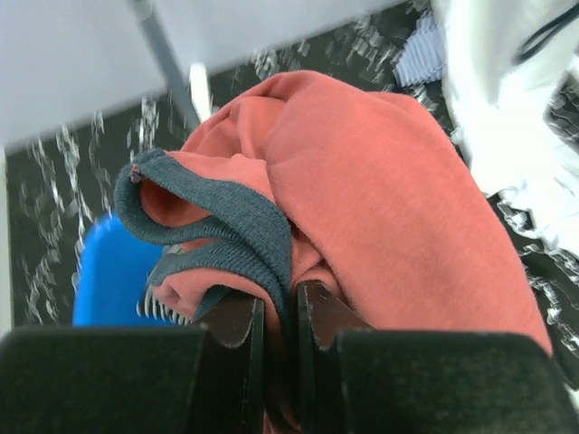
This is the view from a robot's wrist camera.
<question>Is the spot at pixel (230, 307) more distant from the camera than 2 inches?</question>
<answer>Yes.</answer>
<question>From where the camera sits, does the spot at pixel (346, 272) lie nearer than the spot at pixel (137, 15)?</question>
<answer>Yes.</answer>
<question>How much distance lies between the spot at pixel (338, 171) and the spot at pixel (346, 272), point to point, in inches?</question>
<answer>Approximately 1.4 inches.</answer>
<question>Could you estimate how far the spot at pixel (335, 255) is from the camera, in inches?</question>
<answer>Approximately 4.5 inches.</answer>
